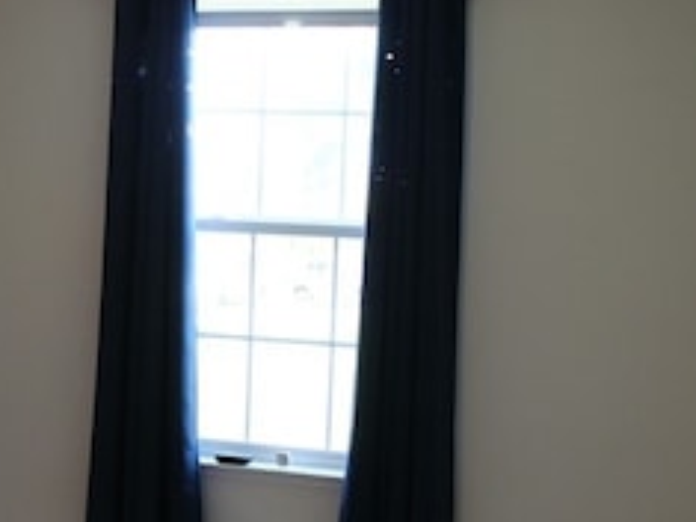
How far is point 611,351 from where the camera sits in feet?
14.0

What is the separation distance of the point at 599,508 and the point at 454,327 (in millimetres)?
640

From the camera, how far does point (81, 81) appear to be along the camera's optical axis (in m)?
4.52

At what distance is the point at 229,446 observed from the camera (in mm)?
4614

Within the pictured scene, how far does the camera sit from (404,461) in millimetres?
4300

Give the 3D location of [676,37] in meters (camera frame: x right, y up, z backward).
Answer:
(0.86, 0.59, -4.20)

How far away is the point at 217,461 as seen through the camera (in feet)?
14.9

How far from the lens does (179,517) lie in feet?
14.6

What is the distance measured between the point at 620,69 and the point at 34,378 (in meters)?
1.95

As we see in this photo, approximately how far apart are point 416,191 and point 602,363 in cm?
69

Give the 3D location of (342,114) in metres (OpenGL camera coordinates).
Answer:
(-0.02, 0.43, -4.51)

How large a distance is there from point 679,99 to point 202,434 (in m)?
1.68

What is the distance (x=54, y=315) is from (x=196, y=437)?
0.59m

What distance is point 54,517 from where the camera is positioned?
4648 mm

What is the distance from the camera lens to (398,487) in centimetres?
430

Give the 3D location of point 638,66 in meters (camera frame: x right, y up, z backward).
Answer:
(0.77, 0.52, -4.23)

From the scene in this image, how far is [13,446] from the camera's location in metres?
4.66

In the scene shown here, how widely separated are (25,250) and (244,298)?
2.29 feet
